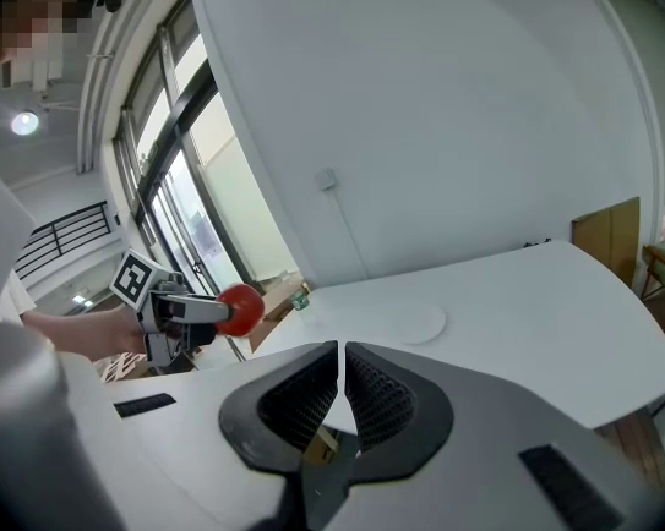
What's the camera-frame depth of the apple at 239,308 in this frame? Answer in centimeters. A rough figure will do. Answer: Roughly 23 cm from the viewpoint.
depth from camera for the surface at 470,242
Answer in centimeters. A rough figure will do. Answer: 66 cm.
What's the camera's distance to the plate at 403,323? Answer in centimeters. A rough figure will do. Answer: The plate at 403,323 sits about 50 cm away.
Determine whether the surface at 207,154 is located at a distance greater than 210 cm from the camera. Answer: No.
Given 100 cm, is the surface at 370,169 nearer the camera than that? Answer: Yes.
